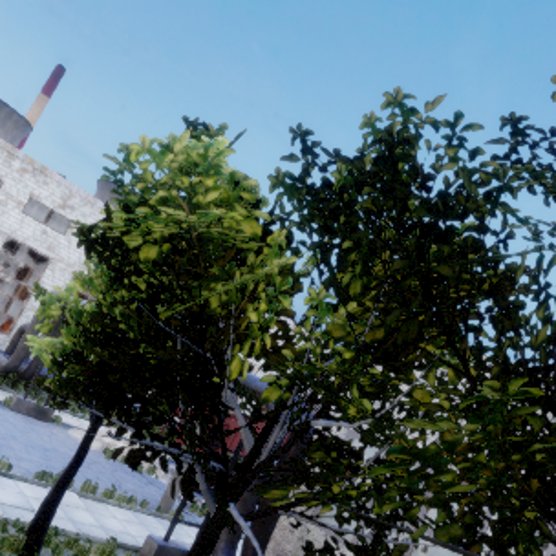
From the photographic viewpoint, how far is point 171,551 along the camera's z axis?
14.8 metres

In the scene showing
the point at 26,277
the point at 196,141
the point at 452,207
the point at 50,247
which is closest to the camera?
the point at 452,207

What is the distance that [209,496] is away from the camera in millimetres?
8609

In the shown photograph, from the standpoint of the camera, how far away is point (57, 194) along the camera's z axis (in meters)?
33.7

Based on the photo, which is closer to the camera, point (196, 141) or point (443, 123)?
point (443, 123)

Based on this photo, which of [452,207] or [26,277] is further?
[26,277]

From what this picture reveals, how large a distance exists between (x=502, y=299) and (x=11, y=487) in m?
14.3

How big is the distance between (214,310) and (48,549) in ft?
29.4

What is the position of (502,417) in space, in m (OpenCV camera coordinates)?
(1.53, 0.96, 4.16)

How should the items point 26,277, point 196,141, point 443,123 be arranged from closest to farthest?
point 443,123, point 196,141, point 26,277

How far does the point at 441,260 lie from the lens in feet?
17.1

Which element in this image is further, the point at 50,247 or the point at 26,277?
the point at 26,277

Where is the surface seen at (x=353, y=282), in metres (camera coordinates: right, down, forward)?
(0.73, 0.04, 5.85)

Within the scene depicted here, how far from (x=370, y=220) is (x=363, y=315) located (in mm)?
1196

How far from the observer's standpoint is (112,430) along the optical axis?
1028 inches

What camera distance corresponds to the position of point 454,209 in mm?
5213

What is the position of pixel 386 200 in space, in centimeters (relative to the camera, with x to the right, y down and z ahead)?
(107, -79, 593)

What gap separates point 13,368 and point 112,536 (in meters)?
15.2

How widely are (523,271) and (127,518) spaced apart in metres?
15.1

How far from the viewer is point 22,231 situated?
32.7 metres

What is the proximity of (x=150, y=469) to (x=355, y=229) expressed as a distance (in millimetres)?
21347

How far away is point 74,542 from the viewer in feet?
43.4

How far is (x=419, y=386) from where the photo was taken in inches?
261
